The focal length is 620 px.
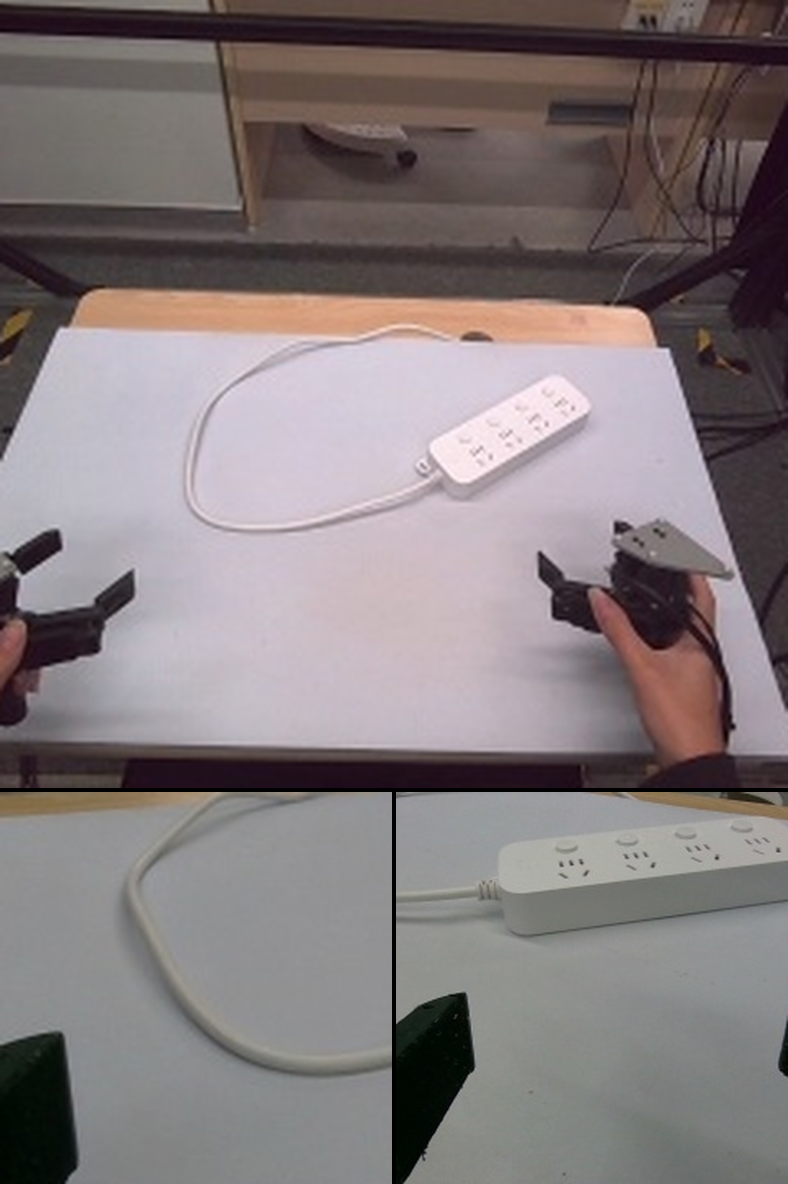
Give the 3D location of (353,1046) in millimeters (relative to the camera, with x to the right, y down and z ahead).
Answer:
(70, 26, 264)

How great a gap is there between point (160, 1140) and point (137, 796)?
1.228ft

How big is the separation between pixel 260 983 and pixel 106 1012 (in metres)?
0.074

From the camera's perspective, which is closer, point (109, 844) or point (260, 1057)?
point (260, 1057)

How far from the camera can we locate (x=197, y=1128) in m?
0.227

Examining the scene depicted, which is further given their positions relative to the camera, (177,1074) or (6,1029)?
(6,1029)

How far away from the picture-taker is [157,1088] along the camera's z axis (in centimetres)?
24.3

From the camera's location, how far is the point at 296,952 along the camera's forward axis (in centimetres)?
32.3

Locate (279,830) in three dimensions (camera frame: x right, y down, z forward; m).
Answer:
(0.062, -0.114, 0.448)

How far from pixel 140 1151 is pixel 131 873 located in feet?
0.650

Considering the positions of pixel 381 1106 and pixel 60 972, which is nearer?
pixel 381 1106

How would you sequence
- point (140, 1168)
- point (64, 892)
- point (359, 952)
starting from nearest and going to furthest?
point (140, 1168) → point (359, 952) → point (64, 892)

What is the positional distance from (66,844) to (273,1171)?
27.8 centimetres

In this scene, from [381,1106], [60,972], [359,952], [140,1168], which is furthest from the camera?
[359,952]

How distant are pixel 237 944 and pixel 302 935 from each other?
3.7cm

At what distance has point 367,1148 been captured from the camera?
219 mm

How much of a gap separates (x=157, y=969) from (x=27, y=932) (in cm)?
7.3

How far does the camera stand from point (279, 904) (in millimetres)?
363

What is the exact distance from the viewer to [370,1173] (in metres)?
0.210

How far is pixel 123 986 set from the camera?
29.6 centimetres

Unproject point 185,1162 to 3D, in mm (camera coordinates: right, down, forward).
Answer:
(-3, 61, 215)

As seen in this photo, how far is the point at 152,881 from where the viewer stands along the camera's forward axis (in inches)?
15.00

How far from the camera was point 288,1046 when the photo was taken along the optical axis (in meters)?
0.264
